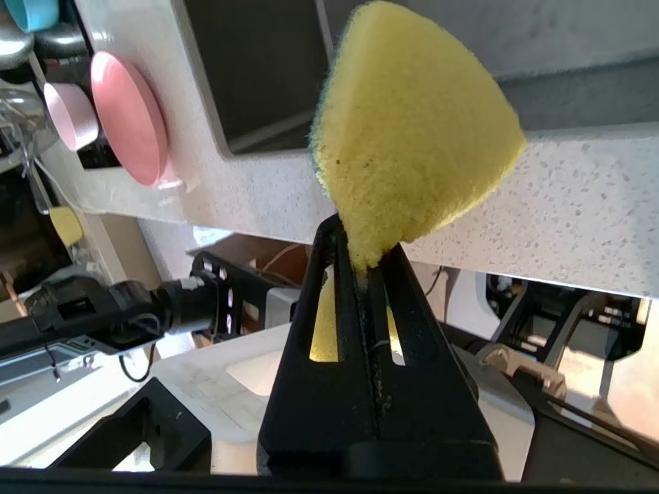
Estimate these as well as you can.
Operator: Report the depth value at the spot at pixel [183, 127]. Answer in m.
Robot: 0.589m
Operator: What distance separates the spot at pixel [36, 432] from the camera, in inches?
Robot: 118.8in
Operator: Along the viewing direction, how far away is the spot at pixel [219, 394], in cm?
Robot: 34.9cm
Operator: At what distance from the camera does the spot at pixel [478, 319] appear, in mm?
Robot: 1195mm
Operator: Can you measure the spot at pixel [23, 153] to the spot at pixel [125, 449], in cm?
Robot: 88.5cm
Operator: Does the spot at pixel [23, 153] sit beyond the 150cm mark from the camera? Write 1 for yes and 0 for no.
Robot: 0
